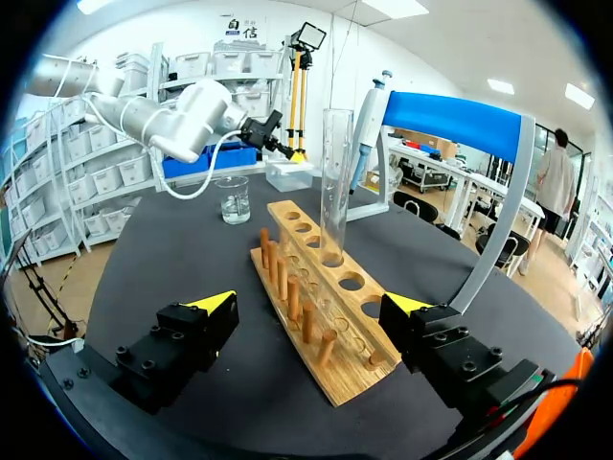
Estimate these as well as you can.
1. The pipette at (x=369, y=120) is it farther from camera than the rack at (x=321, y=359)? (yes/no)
Yes
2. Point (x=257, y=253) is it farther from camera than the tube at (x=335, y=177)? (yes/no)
Yes
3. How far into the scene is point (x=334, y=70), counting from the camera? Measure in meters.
About 2.088 meters
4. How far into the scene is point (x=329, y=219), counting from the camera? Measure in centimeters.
About 16.1 centimeters
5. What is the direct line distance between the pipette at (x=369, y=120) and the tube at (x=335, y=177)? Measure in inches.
About 8.2 inches
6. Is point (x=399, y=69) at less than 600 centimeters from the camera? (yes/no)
Yes
